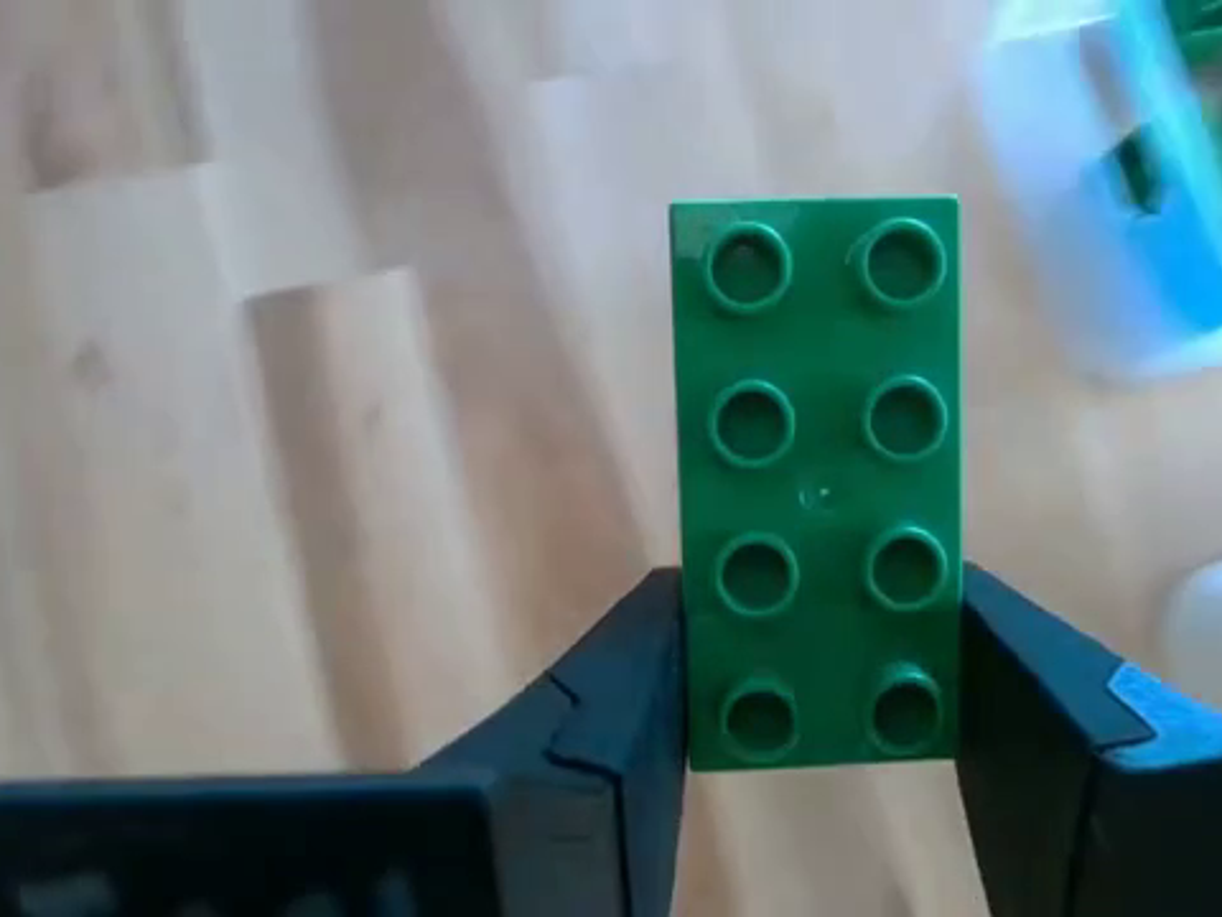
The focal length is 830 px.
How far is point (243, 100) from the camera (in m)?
0.228
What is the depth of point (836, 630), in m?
0.089
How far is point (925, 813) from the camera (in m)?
0.227
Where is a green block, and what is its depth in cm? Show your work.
Pixel: (818, 289)
Edge pixels: (813, 202), (824, 763)
Span in pixels = √((824 − 813)² + (763 − 202)²) = 561 px
Real span ≈ 6.0 cm
Distance = focal length × real span / span in pixels = 830 × 6.0 / 561 = 8.9 cm
